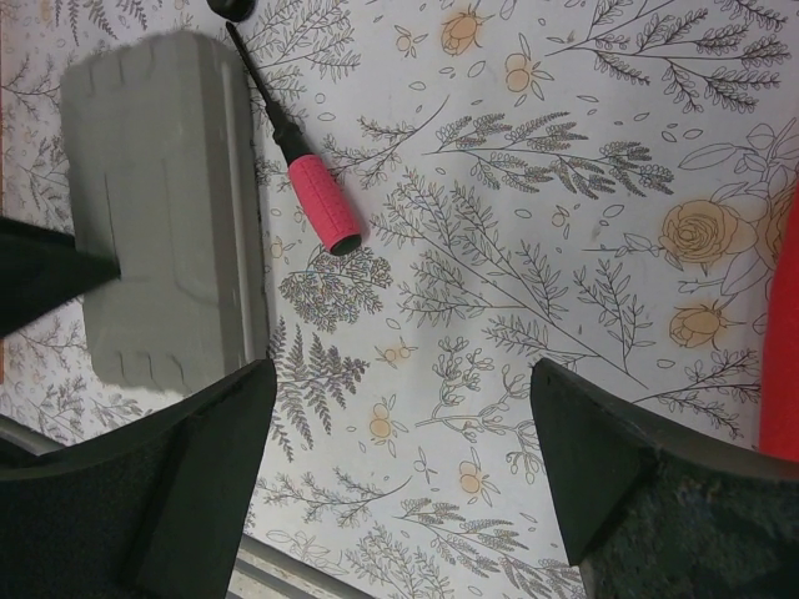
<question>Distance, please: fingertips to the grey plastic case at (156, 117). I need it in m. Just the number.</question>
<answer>0.207</answer>
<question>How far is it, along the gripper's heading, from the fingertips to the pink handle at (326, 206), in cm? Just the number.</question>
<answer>11.9</answer>
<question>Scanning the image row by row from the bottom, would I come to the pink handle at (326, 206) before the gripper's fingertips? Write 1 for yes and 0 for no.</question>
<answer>0</answer>
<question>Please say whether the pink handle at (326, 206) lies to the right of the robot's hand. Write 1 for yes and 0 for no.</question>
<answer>0</answer>
